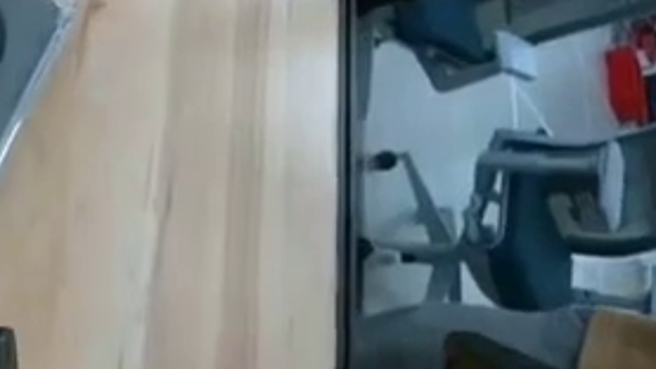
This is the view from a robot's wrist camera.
Estimate the camera's range to pixel x=58, y=204. (Unit: m) Number only. Answer: 0.24
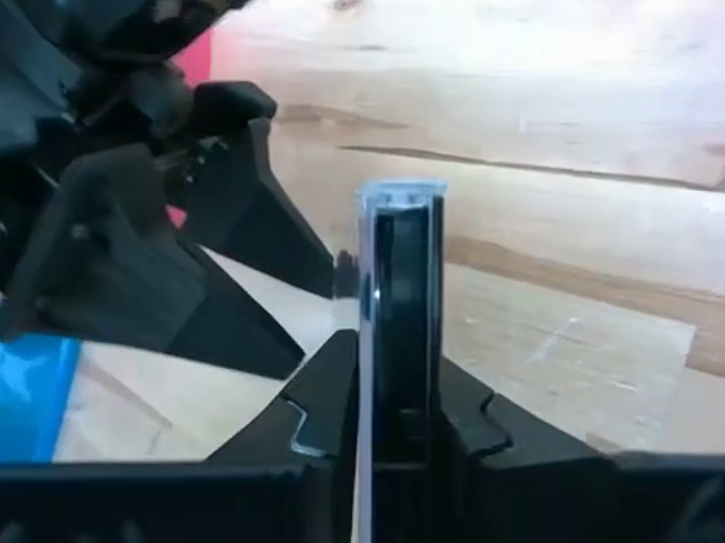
Estimate the camera's range to pixel x=594, y=146. (Unit: m) Number only. Answer: 0.19
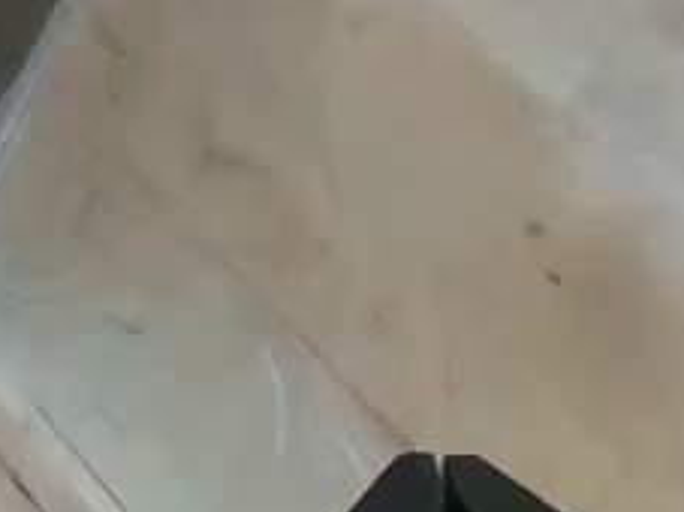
Estimate the camera's range to pixel x=528, y=233. (Unit: m) Number only. Answer: 0.12
